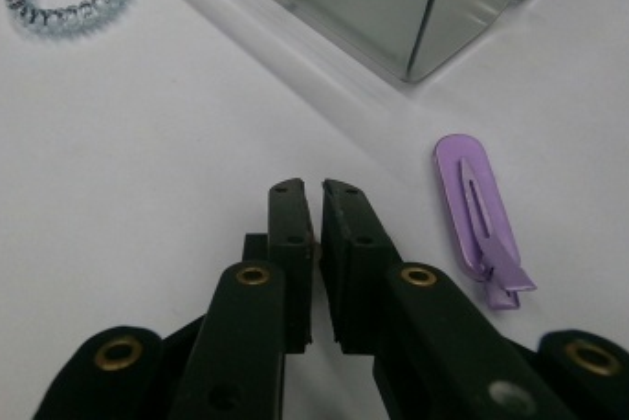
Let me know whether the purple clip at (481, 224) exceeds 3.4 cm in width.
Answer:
no
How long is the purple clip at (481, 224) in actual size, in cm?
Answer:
approx. 5.1 cm
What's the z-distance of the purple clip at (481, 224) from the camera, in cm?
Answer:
approx. 10.6 cm
